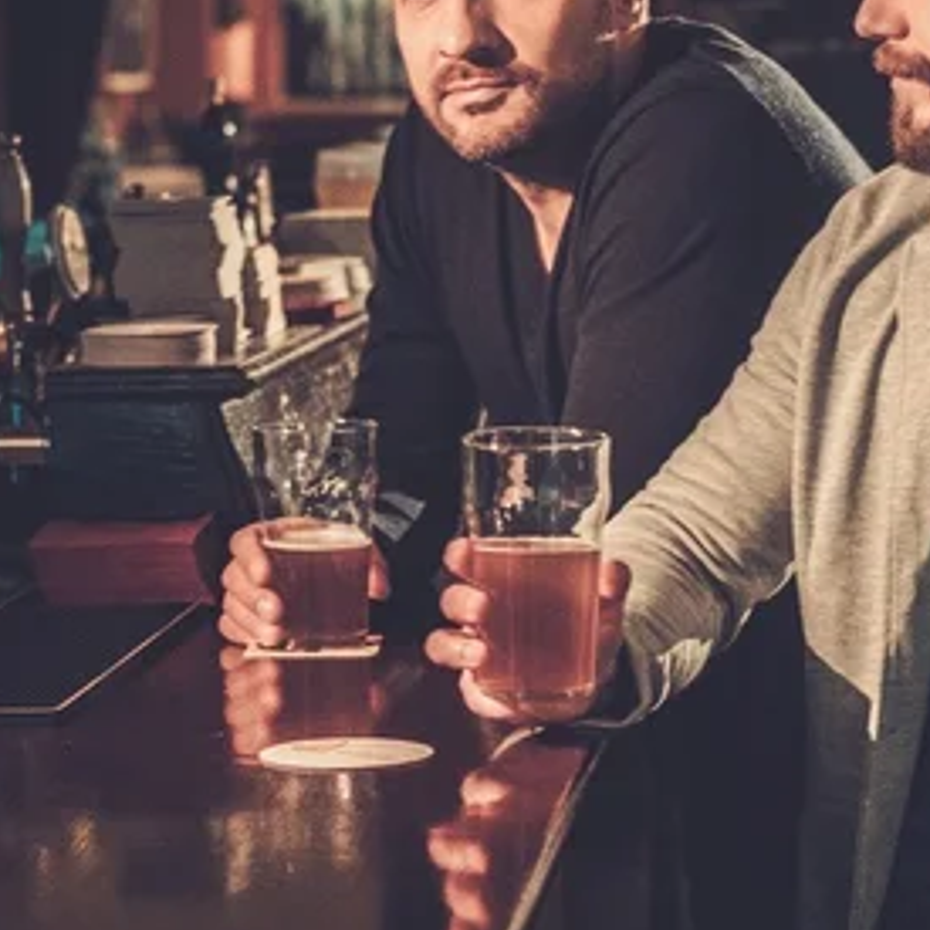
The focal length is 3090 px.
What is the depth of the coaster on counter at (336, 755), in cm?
233.7
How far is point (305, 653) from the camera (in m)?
2.730
